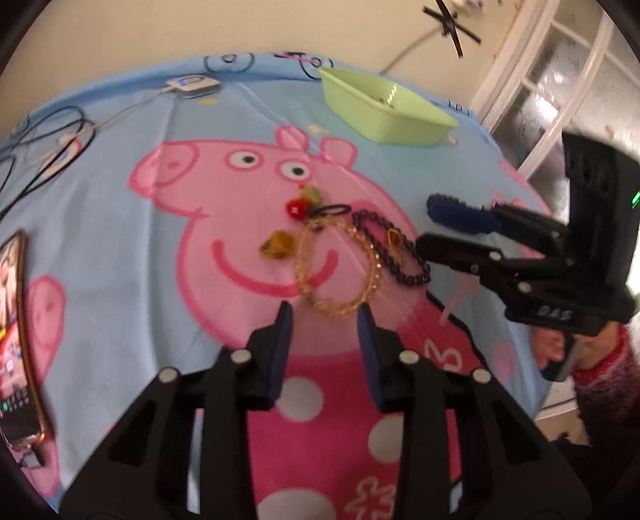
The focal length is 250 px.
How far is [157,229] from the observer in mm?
136

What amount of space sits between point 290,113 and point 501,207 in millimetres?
252

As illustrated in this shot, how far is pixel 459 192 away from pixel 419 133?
91 millimetres

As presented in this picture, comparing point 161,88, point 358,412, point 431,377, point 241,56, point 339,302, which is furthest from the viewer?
point 241,56

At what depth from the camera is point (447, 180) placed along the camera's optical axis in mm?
275

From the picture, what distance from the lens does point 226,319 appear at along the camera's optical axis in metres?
0.120

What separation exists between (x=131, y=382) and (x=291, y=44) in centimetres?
50.5

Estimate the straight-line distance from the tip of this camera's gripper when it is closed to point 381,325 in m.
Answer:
0.038

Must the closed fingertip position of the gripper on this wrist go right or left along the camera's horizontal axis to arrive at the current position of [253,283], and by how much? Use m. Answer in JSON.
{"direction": "left", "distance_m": 0.039}

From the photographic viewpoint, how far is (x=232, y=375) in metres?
0.067

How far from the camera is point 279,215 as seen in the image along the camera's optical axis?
0.555 ft

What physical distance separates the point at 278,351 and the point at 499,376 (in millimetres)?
173

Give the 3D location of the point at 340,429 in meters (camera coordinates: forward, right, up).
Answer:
(0.102, 0.009, -0.089)

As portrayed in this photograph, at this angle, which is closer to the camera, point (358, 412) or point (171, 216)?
point (358, 412)

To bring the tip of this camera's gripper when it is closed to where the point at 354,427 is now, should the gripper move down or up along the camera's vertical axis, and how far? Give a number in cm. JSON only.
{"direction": "down", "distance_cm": 5.5}

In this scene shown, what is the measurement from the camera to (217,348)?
0.110 m

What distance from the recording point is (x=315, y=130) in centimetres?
25.3

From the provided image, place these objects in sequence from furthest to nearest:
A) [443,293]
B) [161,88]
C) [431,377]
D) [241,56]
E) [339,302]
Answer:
[241,56] > [161,88] > [443,293] > [339,302] > [431,377]

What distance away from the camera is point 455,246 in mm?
130

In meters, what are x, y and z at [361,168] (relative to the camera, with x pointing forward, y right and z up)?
(0.229, 0.038, 0.084)

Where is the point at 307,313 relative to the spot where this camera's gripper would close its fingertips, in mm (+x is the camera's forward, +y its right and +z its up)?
(4, -8, 2)

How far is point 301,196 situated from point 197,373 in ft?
0.439

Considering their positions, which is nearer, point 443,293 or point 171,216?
point 171,216

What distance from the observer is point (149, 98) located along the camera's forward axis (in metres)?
0.233

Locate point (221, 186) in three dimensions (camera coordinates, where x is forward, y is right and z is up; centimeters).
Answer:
(17.1, -7.6, 5.1)

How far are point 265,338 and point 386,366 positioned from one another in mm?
46

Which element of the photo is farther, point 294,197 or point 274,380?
point 294,197
